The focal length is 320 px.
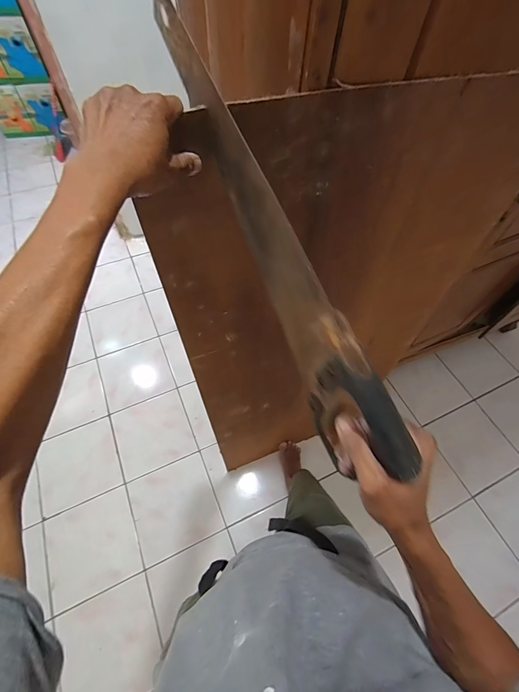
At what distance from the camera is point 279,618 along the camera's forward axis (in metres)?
0.260

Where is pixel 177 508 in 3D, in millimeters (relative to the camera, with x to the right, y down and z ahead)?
(-320, 630, 1260)

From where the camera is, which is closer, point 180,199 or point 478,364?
point 180,199

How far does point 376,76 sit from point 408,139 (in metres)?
0.103

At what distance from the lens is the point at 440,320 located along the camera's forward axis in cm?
122.3

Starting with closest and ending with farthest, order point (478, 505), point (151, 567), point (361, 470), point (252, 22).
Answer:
point (361, 470) → point (252, 22) → point (151, 567) → point (478, 505)

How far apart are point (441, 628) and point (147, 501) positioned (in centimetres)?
120.7

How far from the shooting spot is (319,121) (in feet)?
1.170

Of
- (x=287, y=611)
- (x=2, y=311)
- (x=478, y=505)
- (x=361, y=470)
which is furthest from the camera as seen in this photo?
(x=478, y=505)

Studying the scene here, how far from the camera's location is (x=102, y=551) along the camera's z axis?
118.1cm

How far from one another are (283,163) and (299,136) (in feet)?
0.104

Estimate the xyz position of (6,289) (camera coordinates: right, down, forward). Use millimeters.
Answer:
(-154, -34, 194)

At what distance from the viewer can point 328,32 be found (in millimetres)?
299

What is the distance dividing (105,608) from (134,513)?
0.284 meters

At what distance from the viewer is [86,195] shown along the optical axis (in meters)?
0.228

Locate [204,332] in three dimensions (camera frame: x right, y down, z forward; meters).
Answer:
(-0.097, -0.025, 0.567)

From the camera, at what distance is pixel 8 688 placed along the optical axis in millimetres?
121

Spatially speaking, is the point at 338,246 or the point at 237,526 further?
the point at 237,526

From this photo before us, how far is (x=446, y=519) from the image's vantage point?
129.4cm

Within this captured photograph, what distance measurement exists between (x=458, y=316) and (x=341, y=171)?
3.470ft

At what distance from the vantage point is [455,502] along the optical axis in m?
1.303

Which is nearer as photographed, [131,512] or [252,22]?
[252,22]

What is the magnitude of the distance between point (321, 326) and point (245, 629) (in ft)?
0.855
